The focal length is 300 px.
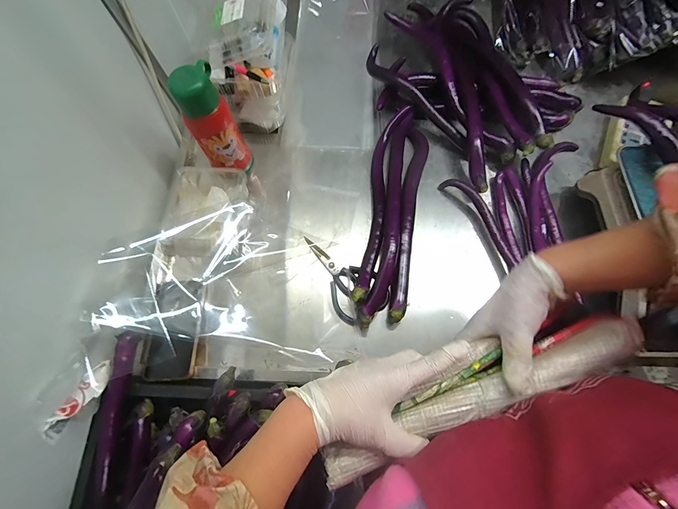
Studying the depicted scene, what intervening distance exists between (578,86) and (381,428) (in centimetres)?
85.8

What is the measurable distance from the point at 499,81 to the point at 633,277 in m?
0.522

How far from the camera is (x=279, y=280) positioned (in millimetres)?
561

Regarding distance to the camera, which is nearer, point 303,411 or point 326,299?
point 303,411

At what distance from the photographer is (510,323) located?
28.5 centimetres

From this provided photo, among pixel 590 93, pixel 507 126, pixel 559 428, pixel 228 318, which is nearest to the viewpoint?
pixel 559 428

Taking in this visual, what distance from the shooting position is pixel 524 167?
60.5 centimetres

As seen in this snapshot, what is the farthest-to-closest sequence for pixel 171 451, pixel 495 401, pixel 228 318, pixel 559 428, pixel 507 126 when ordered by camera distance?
1. pixel 507 126
2. pixel 228 318
3. pixel 171 451
4. pixel 495 401
5. pixel 559 428

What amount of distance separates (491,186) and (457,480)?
0.548m

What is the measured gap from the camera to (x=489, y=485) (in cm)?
19.3

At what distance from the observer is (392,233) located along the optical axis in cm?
53.4

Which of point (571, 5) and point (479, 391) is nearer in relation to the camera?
point (479, 391)

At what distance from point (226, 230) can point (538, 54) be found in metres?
0.762

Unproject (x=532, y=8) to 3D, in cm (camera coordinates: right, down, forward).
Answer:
(46.4, -59.0, 73.0)

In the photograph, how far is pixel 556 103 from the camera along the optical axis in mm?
653

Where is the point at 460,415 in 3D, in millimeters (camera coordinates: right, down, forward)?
(108, 144, 272)

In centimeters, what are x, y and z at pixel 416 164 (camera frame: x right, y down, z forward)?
(15.5, -18.0, 61.1)

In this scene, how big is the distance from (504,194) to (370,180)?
269 millimetres

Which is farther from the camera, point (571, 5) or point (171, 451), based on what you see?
point (571, 5)

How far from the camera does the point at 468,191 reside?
574 millimetres

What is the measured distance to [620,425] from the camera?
19.2 centimetres

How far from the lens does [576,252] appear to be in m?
0.276

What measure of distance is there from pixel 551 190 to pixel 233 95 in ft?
2.163
